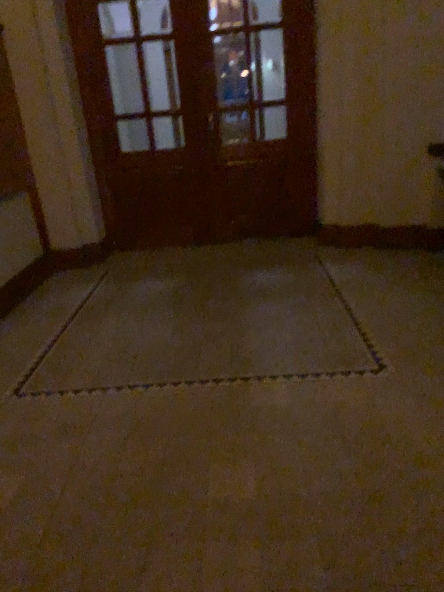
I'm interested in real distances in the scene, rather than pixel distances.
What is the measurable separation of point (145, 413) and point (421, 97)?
3.59 meters

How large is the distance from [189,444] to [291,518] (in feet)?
2.03

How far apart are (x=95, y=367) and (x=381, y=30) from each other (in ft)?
11.9

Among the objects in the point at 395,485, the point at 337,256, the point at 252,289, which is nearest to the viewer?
the point at 395,485

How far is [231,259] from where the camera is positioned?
16.2 ft

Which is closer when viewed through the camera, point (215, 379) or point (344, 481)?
point (344, 481)

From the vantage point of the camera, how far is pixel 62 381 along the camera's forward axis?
2895 millimetres

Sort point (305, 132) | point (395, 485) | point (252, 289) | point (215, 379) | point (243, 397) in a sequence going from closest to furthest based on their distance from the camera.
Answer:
point (395, 485) → point (243, 397) → point (215, 379) → point (252, 289) → point (305, 132)

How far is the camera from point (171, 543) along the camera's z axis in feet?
5.70

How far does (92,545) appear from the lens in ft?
5.76

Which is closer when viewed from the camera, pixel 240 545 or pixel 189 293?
pixel 240 545

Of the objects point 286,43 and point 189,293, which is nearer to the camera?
point 189,293

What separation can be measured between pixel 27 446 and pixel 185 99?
381 centimetres

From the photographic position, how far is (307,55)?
468 centimetres

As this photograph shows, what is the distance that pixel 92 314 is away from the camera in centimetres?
386

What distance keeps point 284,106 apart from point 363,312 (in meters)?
2.55

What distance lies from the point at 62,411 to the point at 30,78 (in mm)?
3310

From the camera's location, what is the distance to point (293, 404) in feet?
8.13

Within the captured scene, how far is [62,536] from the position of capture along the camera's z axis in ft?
5.93

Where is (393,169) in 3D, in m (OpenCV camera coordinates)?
(1.59, -1.12, 4.52)

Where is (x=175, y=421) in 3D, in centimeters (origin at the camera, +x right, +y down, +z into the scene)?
(-22, 65, 243)

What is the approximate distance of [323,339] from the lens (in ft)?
10.2

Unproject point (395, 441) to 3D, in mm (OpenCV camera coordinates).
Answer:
(763, 665, 2141)
